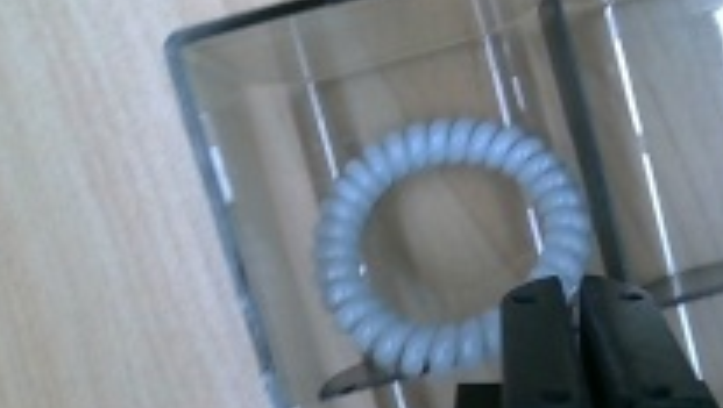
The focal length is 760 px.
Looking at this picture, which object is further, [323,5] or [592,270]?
[592,270]

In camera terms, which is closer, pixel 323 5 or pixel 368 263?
pixel 323 5

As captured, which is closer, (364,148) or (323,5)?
(323,5)

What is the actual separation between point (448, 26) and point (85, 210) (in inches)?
3.41

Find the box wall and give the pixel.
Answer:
(225, 217)

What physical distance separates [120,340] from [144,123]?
47 millimetres

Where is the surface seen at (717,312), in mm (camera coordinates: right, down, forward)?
(77, 23, 154)

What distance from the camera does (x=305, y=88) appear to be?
0.17m

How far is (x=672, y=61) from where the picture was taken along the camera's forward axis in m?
0.15

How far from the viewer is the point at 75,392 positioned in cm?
17.5

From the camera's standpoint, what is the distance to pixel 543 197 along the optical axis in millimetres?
145

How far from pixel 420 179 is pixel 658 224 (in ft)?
0.17

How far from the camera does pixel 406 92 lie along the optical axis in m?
0.16

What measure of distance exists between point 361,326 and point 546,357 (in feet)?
0.19

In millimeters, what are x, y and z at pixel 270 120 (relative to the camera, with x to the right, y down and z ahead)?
(-18, -17, 166)

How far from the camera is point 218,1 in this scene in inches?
6.69

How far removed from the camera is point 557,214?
14.3cm

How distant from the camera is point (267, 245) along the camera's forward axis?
0.548ft
